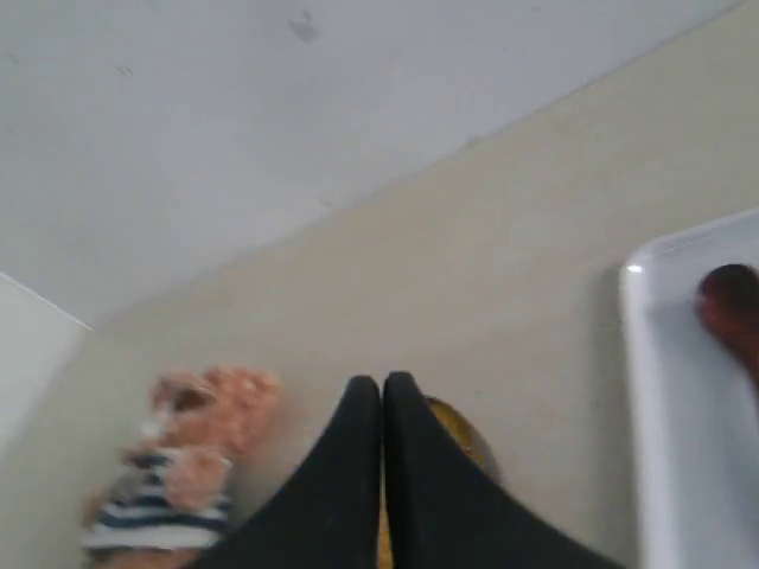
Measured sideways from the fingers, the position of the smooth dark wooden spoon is 9 inches to the right.
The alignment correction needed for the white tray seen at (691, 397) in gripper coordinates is 8 inches to the right and 5 inches down.
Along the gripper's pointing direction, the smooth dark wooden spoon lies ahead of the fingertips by 9 inches.
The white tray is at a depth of 14 inches.
